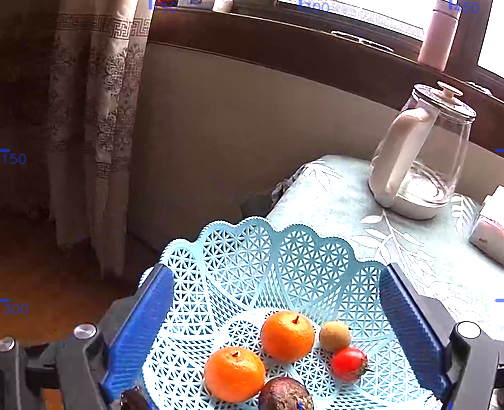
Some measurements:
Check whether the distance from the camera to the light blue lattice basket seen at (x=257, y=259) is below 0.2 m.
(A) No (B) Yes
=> (A) No
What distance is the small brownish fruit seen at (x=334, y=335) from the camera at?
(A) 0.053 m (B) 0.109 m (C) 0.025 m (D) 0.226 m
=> (D) 0.226 m
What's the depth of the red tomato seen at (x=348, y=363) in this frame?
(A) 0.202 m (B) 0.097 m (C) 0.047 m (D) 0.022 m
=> (A) 0.202 m
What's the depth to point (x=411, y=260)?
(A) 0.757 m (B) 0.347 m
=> (B) 0.347 m
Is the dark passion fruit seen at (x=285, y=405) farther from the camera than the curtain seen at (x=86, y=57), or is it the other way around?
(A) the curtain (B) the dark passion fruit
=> (A) the curtain
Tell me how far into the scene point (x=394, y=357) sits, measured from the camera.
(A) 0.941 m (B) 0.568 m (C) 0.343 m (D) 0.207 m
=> (D) 0.207 m
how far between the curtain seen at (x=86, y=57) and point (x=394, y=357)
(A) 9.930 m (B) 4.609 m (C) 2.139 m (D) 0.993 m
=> (D) 0.993 m
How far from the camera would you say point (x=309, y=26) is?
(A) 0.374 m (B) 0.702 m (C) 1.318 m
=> (B) 0.702 m
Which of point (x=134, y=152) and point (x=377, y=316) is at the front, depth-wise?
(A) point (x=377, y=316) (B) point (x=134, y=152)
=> (A) point (x=377, y=316)
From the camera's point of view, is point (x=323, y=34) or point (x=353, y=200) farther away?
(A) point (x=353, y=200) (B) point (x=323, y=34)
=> (B) point (x=323, y=34)
